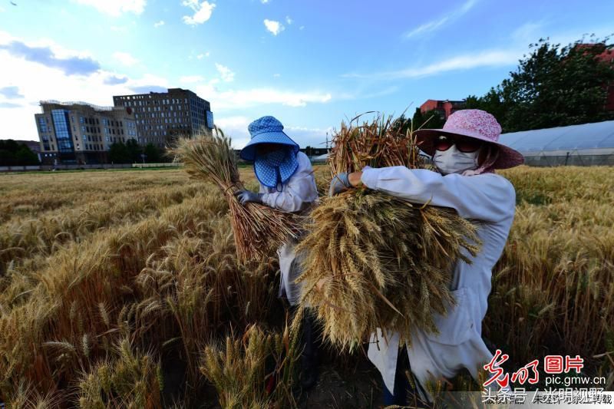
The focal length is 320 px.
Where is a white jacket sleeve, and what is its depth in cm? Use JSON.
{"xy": [447, 191], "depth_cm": 91.8}
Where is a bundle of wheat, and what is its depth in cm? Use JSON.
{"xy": [380, 246], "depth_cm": 96.8}
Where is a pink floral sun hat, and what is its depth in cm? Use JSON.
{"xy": [473, 130], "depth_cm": 106.5}
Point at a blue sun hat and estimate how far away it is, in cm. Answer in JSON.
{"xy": [274, 159], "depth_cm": 160.1}
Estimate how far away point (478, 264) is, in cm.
107.5
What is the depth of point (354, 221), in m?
0.95
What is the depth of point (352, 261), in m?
0.91
